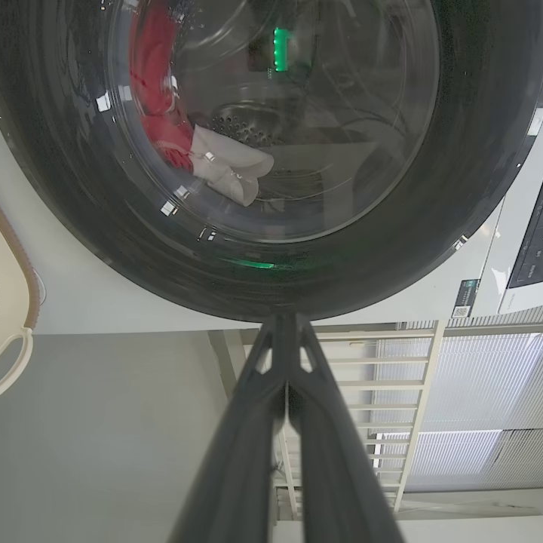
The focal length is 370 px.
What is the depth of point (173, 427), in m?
1.222
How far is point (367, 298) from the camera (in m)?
0.434
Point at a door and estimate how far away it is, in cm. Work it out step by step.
Location: (52, 182)
Endpoints: (17, 161), (524, 161)
Size in pixels = 524 - 17 = 507 px
True size ≈ 48.1 cm
Distance = focal length * true size / size in pixels = 370 * 48.1 / 507 = 35.1 cm
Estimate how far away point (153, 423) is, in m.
1.079
